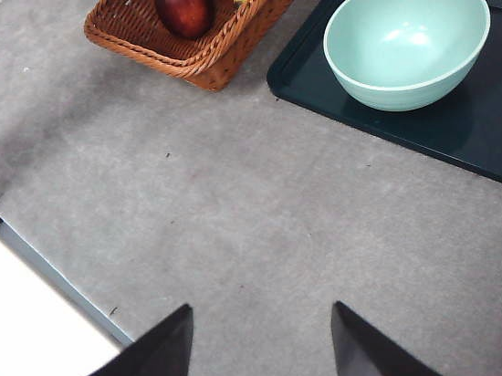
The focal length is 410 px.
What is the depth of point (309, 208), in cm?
33.9
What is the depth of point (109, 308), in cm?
35.8
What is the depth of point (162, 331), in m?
0.102
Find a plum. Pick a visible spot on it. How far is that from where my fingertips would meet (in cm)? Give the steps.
Where the fingertips would meet: at (263, 316), depth: about 12.3 cm
Plum: at (185, 14), depth: about 42.8 cm
Ahead = object depth - fingertip depth = 42.8 - 12.3 = 30.5 cm
Right of the fingertips: about -7.8 cm
Down from the fingertips: about -24.1 cm
Distance = sqrt(ahead^2 + right^2 + down^2) = sqrt(30.5^2 + (-7.8)^2 + (-24.1)^2) = 39.6 cm
